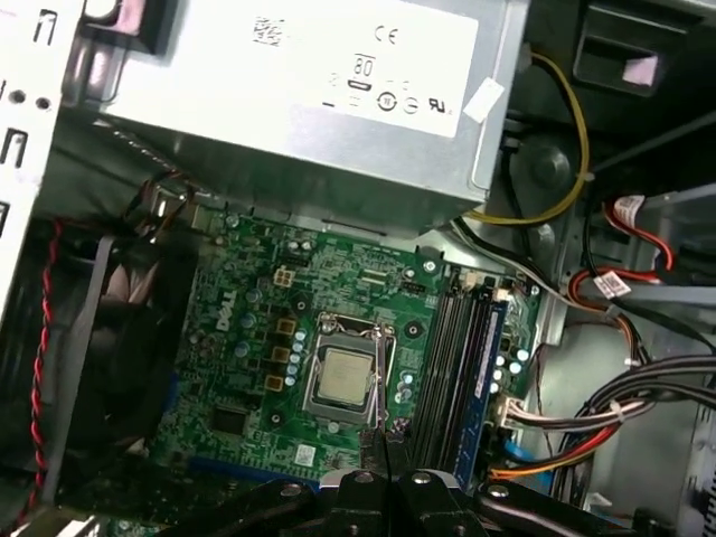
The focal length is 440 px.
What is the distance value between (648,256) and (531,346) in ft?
0.337

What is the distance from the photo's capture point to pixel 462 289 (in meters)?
0.286

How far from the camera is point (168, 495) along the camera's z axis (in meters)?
0.237

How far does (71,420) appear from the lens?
0.143 metres

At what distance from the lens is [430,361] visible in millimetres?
287

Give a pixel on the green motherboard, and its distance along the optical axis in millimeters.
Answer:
(246, 326), 280 millimeters

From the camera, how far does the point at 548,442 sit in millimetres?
278

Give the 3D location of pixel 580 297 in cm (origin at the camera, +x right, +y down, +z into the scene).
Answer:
(14.1, 1.5, 28.0)

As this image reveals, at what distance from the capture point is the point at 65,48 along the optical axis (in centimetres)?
13.2

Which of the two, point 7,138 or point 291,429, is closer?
point 7,138

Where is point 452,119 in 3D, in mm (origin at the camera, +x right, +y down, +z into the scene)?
(32, -53, 152)

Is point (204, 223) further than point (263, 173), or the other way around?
point (204, 223)

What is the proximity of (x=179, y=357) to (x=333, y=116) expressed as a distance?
202mm

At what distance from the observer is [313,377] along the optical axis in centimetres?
28.4

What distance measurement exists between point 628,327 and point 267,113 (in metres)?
0.244

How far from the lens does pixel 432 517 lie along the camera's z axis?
0.088 m

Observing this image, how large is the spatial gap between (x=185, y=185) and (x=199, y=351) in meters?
0.106
